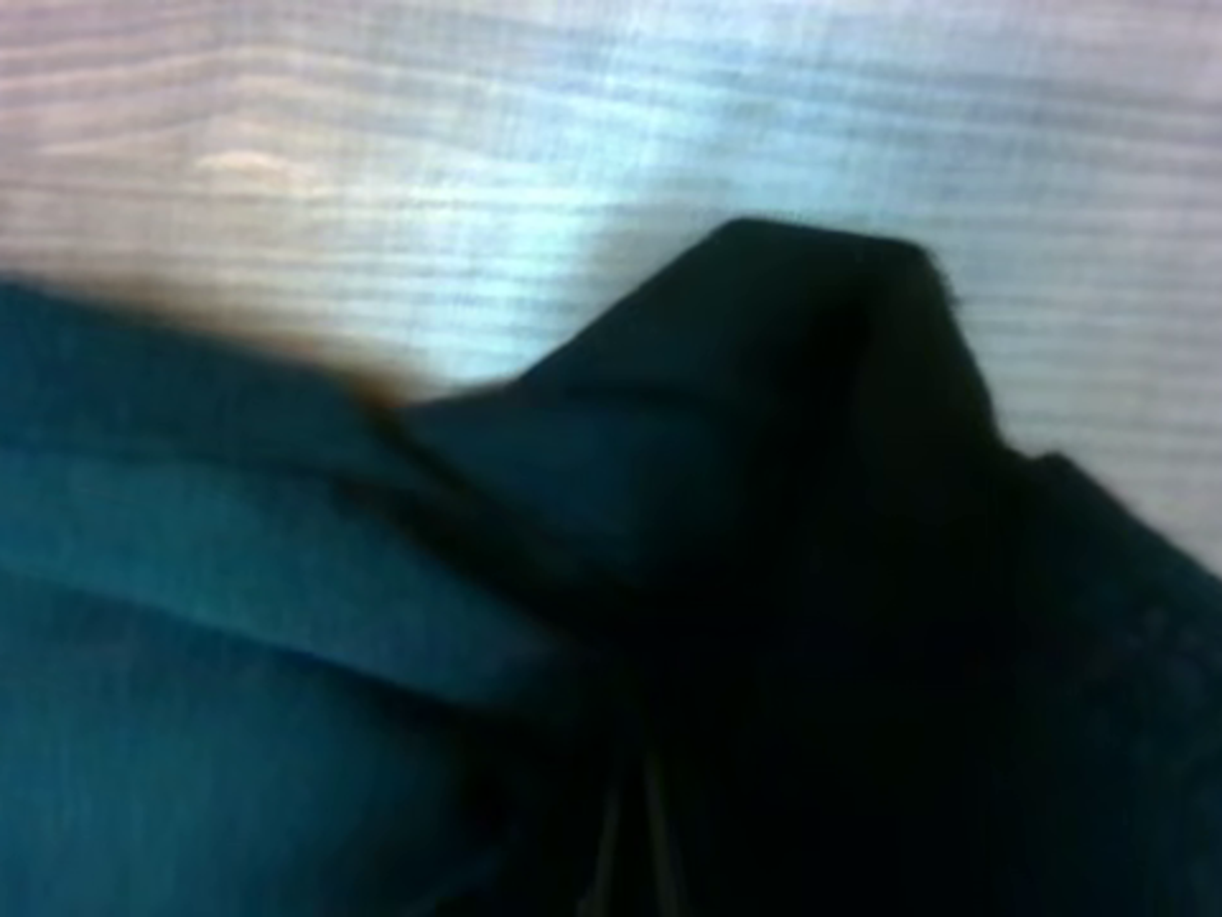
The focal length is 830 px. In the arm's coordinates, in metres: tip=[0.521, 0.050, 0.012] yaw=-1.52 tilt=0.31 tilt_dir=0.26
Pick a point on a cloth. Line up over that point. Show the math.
Cloth: pixel (268, 638)
Where the gripper would land: (639, 694)
Gap right in the image ≈ -0.053 m
Gap up in the image ≈ 0.006 m
Image right, in the arm's axes = (cos(yaw), sin(yaw)) = (cos(-1.52), sin(-1.52)) = (0.051, -0.999)
Image up, in the arm's axes = (-sin(yaw), cos(yaw)) = (0.999, 0.051)
Move = gap right · image right + gap up · image up = -0.053 · (0.051, -0.999) + 0.006 · (0.999, 0.051) = (0.003, 0.053) m
Goal = tip + move = (0.521, 0.050) + (0.003, 0.053) = (0.524, 0.103) m
Distance to move = √(0.003² + 0.053²) = 0.053 m
Already lined up (within 0.02 m)? 0.053 ≥ 0.02, so no
